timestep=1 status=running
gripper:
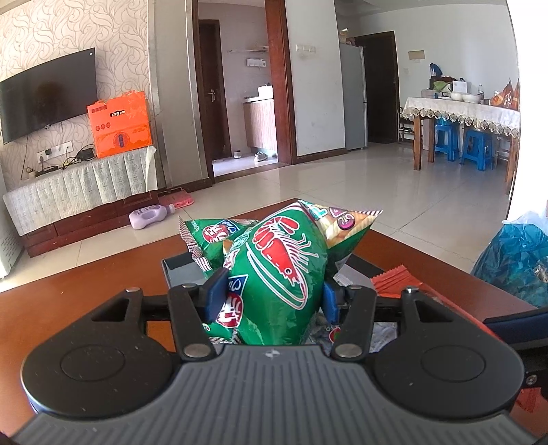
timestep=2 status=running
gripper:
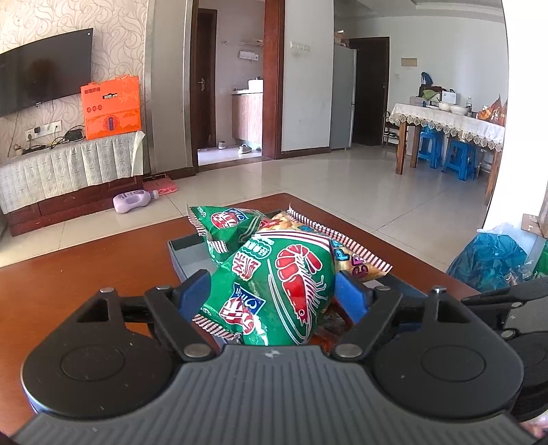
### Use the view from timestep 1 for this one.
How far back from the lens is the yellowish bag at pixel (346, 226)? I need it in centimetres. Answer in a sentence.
Its depth is about 13 centimetres.

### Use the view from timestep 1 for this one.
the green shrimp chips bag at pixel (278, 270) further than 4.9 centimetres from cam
yes

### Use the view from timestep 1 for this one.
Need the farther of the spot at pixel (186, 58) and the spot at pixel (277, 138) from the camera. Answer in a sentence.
It would be the spot at pixel (277, 138).

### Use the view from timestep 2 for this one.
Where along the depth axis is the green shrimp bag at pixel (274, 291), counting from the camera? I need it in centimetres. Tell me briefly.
About 13 centimetres from the camera.

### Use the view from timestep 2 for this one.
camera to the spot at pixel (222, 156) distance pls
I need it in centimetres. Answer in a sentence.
It's 290 centimetres away.

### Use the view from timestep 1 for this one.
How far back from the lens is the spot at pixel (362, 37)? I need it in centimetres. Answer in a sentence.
I'd say 353 centimetres.

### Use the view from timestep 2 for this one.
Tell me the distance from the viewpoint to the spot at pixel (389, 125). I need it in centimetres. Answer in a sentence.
I'd estimate 380 centimetres.

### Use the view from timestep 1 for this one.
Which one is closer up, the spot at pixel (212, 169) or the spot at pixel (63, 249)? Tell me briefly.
The spot at pixel (63, 249), by the look of it.

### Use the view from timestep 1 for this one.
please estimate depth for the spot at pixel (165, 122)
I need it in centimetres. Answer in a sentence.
It's about 182 centimetres away.

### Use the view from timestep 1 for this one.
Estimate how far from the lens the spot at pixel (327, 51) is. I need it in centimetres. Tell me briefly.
Around 247 centimetres.

